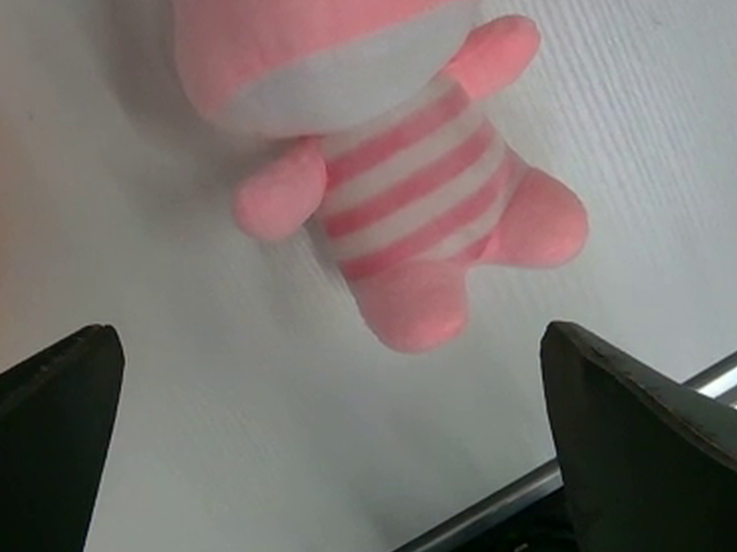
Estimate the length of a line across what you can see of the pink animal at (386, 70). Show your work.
Physical span ≈ 11.5 cm
Endpoints: (240, 128), (521, 18)
Span in the image = √((521 - 240)² + (128 - 18)²) = 302 px
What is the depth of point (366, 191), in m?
0.281
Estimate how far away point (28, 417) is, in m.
0.104
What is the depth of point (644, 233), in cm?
36.8
